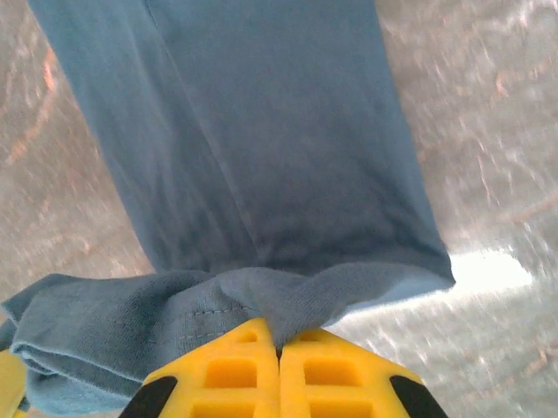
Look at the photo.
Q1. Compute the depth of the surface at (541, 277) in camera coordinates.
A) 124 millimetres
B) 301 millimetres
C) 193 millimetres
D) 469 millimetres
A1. C

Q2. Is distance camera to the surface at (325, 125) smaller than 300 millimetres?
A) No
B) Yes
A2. B

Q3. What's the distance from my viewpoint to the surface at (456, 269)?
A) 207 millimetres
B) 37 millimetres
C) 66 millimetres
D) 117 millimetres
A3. A

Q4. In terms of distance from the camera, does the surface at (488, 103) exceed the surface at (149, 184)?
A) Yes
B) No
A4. B

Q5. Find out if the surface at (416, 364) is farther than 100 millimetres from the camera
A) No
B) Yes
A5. B

